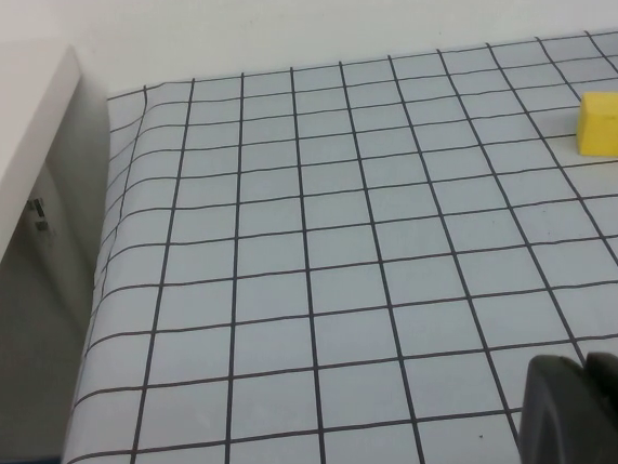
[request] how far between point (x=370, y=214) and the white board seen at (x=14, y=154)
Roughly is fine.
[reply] Somewhere around 28 centimetres.
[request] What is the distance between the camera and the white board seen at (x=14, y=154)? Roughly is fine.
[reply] I'd say 51 centimetres.
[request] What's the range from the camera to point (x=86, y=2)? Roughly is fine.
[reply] Its depth is about 64 centimetres.
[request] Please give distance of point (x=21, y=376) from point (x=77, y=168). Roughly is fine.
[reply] About 32 centimetres apart.
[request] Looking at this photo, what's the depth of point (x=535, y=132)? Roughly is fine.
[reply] Somewhere near 58 centimetres.
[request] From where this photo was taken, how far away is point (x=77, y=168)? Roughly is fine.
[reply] Roughly 76 centimetres from the viewpoint.
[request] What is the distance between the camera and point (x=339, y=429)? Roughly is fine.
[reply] That's 36 centimetres.
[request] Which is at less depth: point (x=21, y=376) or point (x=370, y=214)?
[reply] That's point (x=370, y=214).
